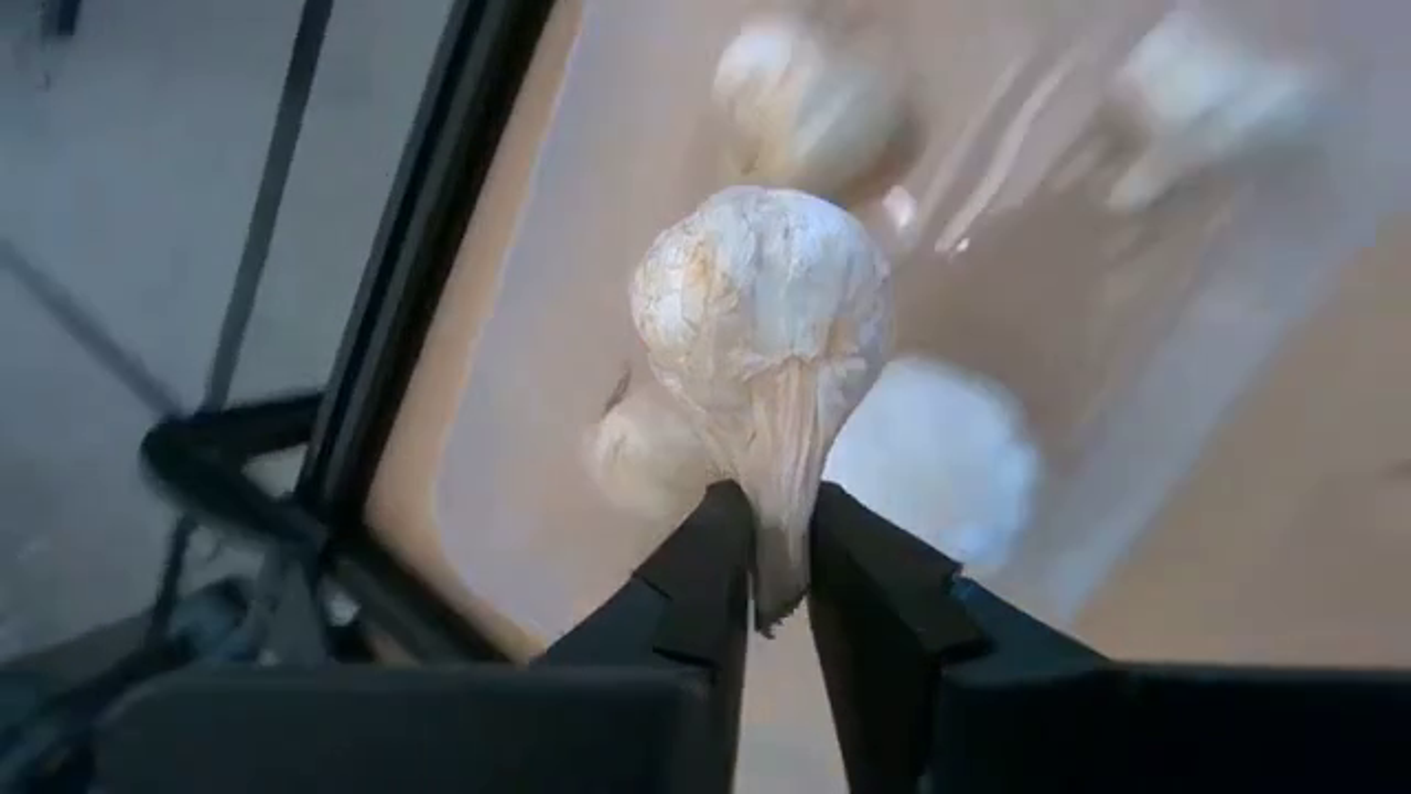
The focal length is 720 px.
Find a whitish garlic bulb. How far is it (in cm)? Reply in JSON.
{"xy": [810, 106], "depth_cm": 19.8}
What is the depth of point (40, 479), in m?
2.03
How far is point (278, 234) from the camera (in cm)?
142.5
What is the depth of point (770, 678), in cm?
23.6
